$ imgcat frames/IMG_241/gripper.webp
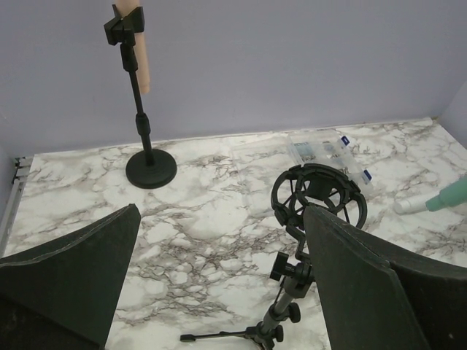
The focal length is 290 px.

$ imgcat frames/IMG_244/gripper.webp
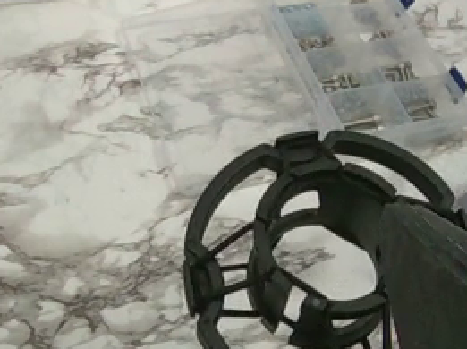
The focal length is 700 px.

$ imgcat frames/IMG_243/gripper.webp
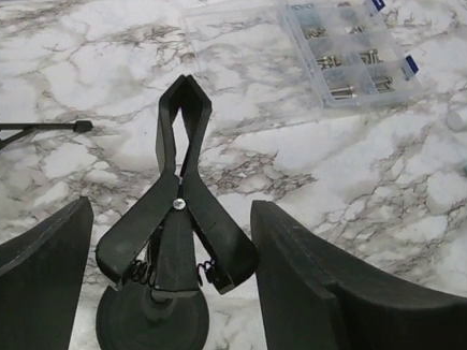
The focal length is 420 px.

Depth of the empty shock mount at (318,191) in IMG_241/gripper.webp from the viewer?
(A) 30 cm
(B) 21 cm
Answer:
A
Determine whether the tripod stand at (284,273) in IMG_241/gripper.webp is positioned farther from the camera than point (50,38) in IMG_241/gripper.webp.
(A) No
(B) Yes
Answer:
A
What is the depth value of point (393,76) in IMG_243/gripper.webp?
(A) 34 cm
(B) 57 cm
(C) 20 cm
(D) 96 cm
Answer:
B
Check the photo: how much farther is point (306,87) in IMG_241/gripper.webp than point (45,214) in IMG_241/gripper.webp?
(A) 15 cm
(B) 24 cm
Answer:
A
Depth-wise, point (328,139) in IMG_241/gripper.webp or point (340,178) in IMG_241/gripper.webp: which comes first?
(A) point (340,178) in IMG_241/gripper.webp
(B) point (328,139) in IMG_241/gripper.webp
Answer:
A
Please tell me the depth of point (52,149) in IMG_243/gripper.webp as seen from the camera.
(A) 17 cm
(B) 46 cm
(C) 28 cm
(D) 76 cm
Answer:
B
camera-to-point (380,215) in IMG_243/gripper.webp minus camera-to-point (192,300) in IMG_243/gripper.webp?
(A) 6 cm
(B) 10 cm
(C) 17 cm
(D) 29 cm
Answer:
B
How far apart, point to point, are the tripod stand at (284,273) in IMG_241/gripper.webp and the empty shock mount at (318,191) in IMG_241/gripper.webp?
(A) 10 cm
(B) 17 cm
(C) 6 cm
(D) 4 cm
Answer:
A
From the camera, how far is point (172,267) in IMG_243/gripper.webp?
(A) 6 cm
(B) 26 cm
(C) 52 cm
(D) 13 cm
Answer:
D
